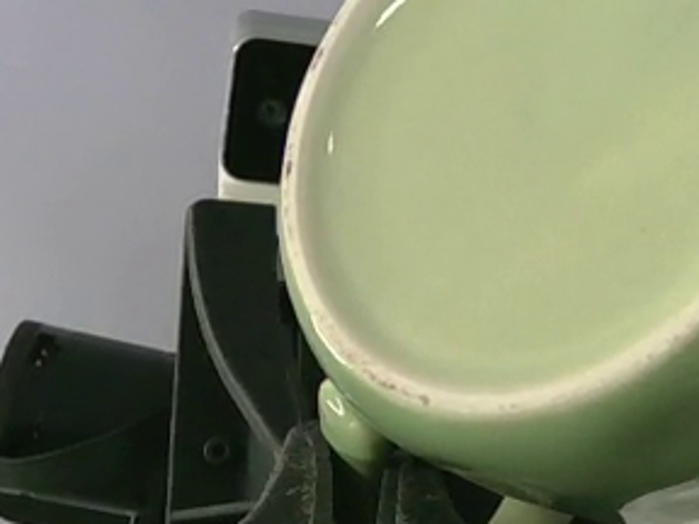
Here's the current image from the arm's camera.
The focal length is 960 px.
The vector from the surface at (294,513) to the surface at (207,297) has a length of 11.3 cm.
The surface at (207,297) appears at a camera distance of 21.4 cm.
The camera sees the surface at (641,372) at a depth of 8.7 cm.
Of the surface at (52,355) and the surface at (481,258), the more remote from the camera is the surface at (52,355).
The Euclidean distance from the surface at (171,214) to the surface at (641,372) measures 71.5 cm.
